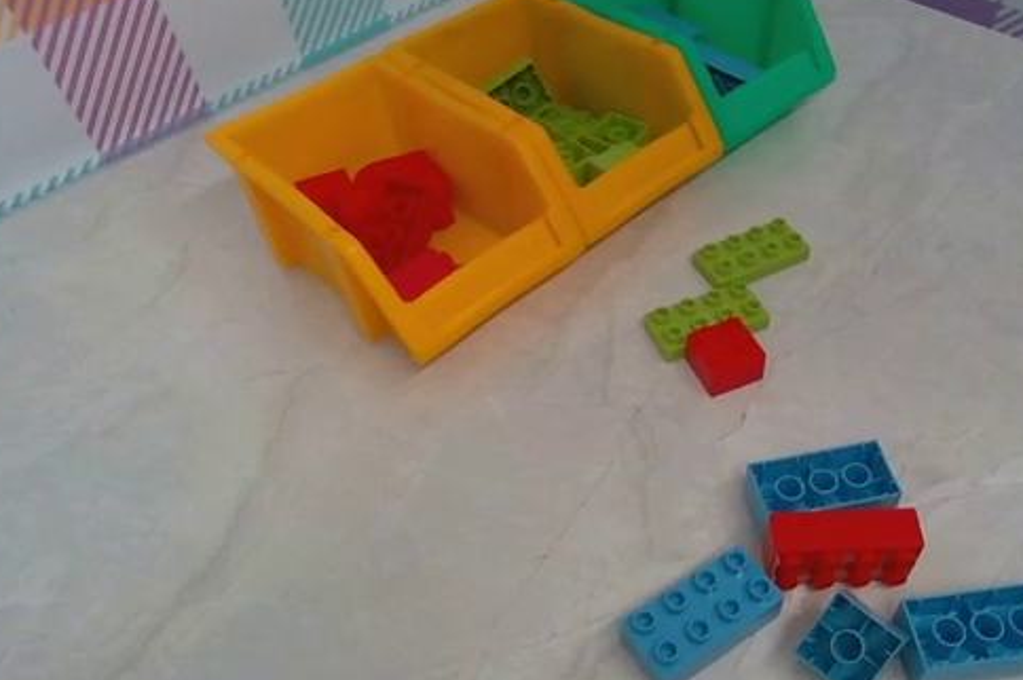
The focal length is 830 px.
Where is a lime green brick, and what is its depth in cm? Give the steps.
Pixel: (675, 322)
Endpoints: (653, 338), (759, 301)
Span in the image = sqrt((759 - 653)^2 + (338 - 301)^2) = 112 px
Real span: about 6.4 cm
Distance = focal length * real span / span in the image = 830 * 6.4 / 112 = 47.4 cm
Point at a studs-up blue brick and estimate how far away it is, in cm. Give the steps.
Pixel: (717, 607)
Endpoints: (638, 660), (764, 575)
Span in the image = sqrt((764 - 638)^2 + (660 - 575)^2) = 152 px
Real span: about 6.3 cm
Distance = focal length * real span / span in the image = 830 * 6.3 / 152 = 34.4 cm
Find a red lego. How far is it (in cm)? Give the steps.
Pixel: (871, 543)
Endpoints: (765, 552), (923, 544)
Span in the image = sqrt((923 - 765)^2 + (552 - 544)^2) = 158 px
Real span: about 6.6 cm
Distance = focal length * real span / span in the image = 830 * 6.6 / 158 = 34.7 cm
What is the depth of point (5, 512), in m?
0.402
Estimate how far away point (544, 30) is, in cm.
55.3
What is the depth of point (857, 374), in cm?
44.3
